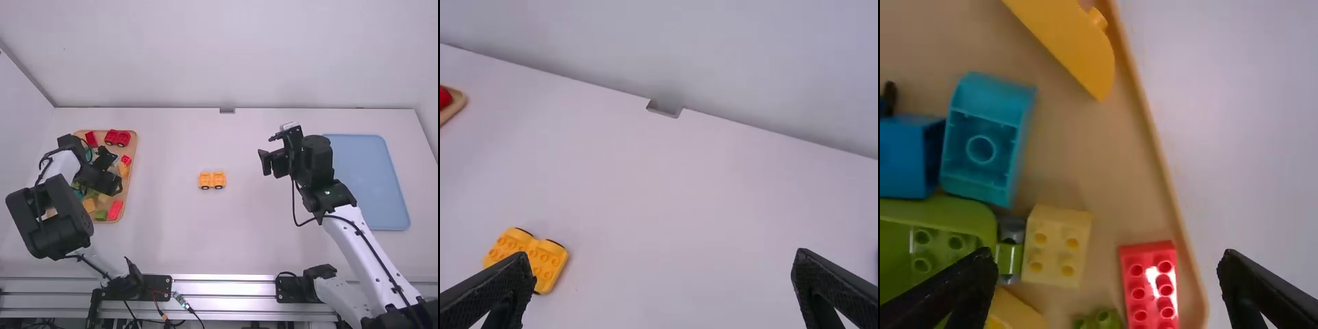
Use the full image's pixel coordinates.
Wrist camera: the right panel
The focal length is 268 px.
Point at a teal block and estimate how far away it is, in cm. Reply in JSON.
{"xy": [986, 137], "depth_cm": 11.9}
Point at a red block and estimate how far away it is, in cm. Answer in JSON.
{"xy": [1152, 283], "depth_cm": 15.8}
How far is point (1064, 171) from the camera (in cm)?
14.8
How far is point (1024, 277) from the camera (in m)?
0.142
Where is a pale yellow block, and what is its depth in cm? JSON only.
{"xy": [1056, 245], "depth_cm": 13.8}
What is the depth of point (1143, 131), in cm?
14.3
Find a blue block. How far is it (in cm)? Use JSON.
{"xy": [904, 156], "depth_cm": 11.0}
